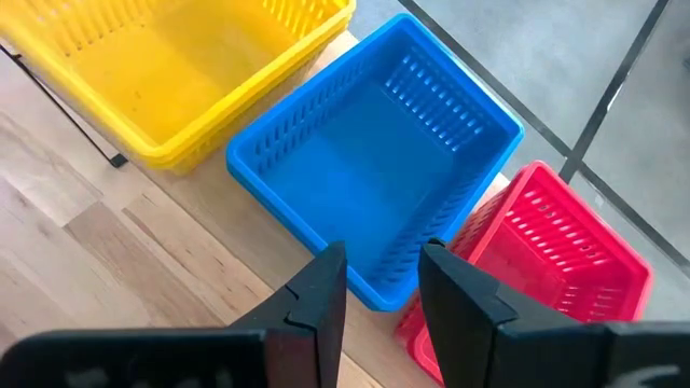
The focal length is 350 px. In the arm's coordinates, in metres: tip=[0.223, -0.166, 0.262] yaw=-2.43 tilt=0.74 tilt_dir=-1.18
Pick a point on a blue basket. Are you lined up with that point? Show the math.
Blue basket: pixel (366, 172)
Spot straight below the gripper: (287, 298)
Gap right in the image ≈ 0.035 m
Gap up in the image ≈ 0.080 m
Image right, in the arm's axes = (cos(yaw), sin(yaw)) = (cos(-2.43), sin(-2.43)) = (-0.757, -0.653)
Image up, in the arm's axes = (-sin(yaw), cos(yaw)) = (0.653, -0.757)
Move = gap right × image right + gap up × image up = 0.035 × (-0.757, -0.653) + 0.080 × (0.653, -0.757) = (0.026, -0.083) m
New position = tip + move = (0.223, -0.166) + (0.026, -0.083) = (0.249, -0.249) m
Length of the move = √(0.026² + (-0.083)²) = 0.087 m
Lined up (within 0.02 m)? 0.087 ≥ 0.02, so no
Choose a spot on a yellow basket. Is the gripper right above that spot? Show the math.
Yellow basket: pixel (163, 66)
Spot straight below the gripper: (287, 298)
Gap right in the image ≈ -0.112 m
Gap up in the image ≈ 0.146 m
Image right, in the arm's axes = (cos(yaw), sin(yaw)) = (cos(-2.43), sin(-2.43)) = (-0.757, -0.653)
Image up, in the arm's axes = (-sin(yaw), cos(yaw)) = (0.653, -0.757)
Move = gap right × image right + gap up × image up = -0.112 × (-0.757, -0.653) + 0.146 × (0.653, -0.757) = (0.180, -0.037) m
New position = tip + move = (0.223, -0.166) + (0.180, -0.037) = (0.403, -0.203) m
Length of the move = √(0.180² + (-0.037)²) = 0.184 m
Lined up (within 0.02 m)? 0.184 ≥ 0.02, so no
